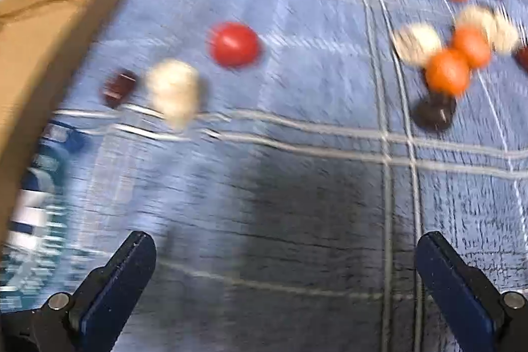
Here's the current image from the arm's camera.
What's the minimum gripper opening that fits around the red tomato @ [233, 44]? About 31 millimeters
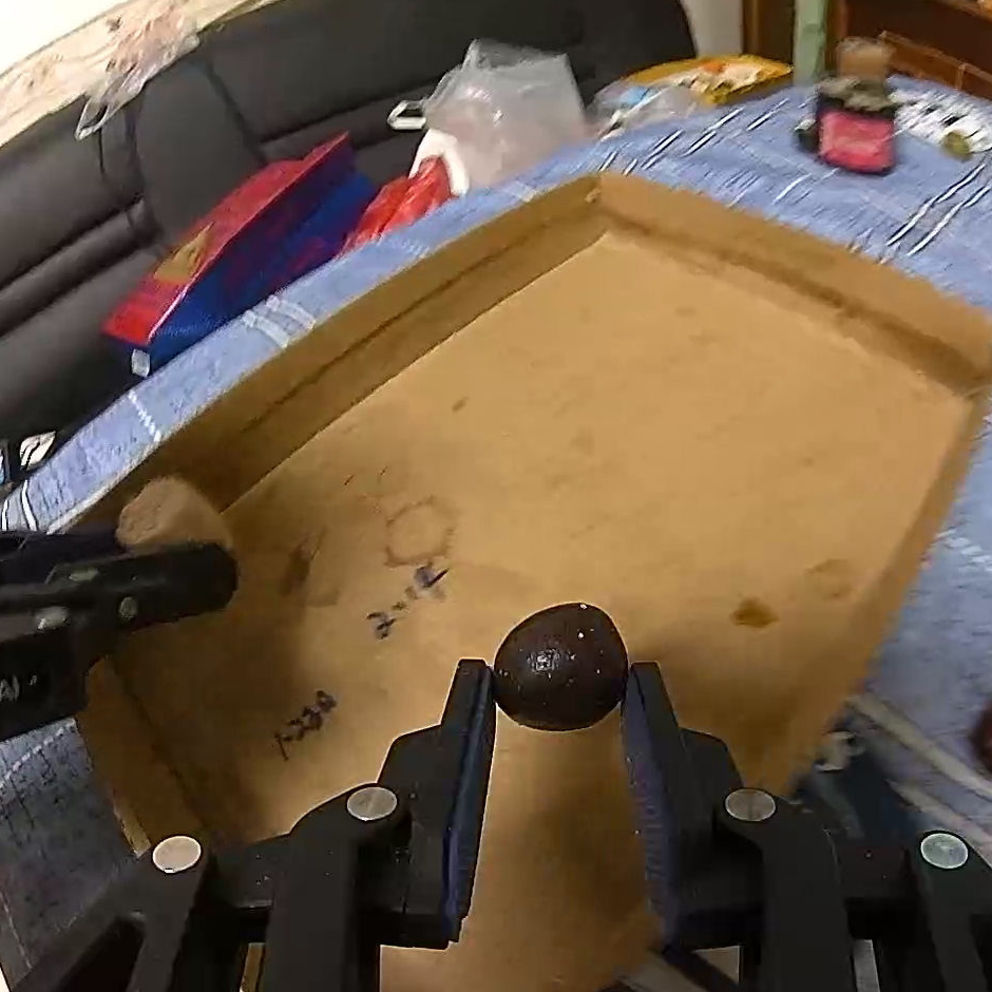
What's the minimum gripper opening that fits around the dark round fruit @ [563, 666]? About 25 millimeters
